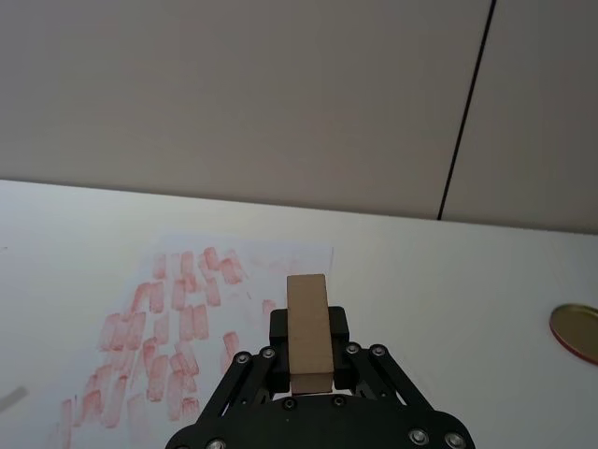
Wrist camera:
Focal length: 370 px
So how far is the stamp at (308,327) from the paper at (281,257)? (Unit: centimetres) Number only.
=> 25.0
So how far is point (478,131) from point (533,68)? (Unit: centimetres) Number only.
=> 7.4
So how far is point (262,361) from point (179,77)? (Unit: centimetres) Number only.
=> 37.6
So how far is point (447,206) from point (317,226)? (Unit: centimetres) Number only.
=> 16.4
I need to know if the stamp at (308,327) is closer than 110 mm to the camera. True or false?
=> False.
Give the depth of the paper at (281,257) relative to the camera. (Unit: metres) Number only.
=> 0.404
